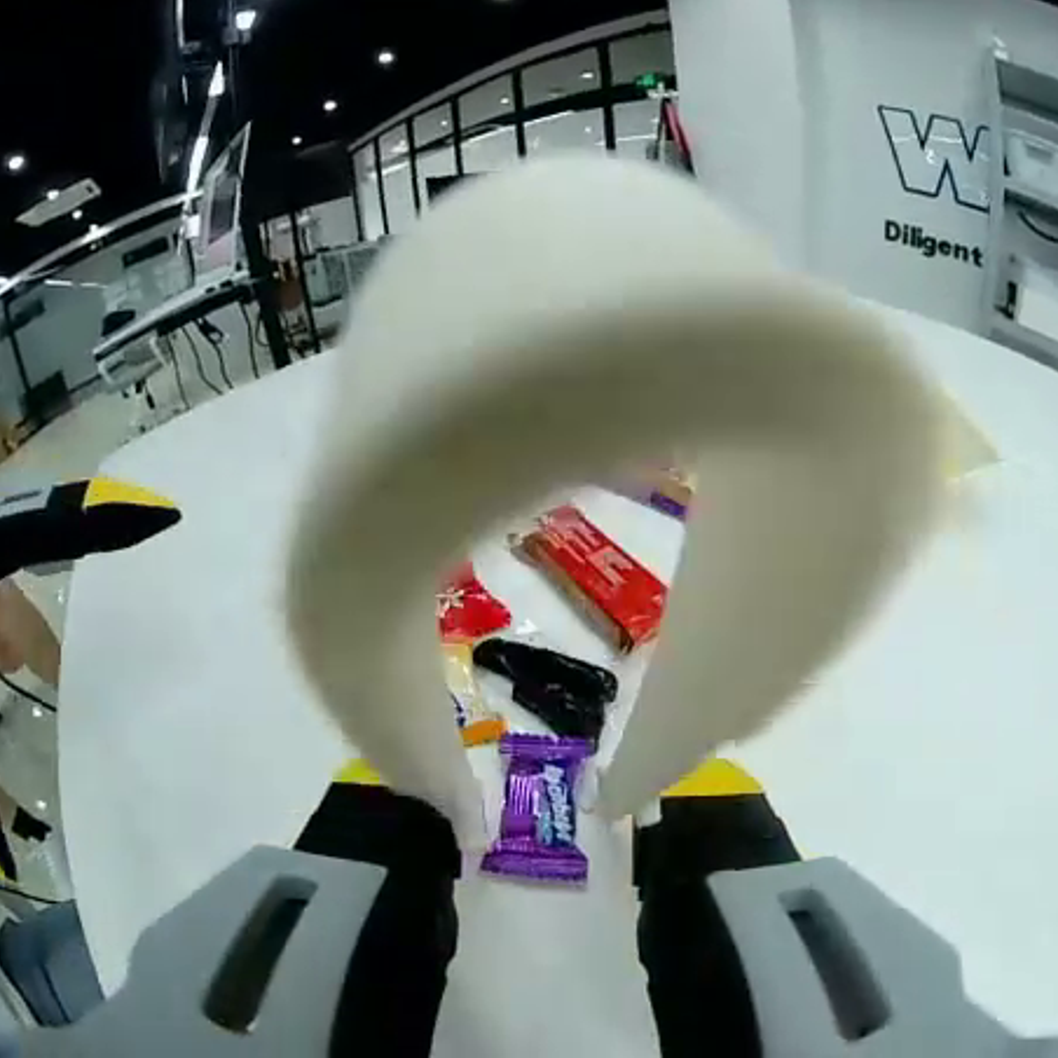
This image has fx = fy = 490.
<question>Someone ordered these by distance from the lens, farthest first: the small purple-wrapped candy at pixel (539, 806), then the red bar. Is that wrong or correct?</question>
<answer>wrong</answer>
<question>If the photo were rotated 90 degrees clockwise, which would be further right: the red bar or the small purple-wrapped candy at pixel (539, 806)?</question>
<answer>the red bar</answer>
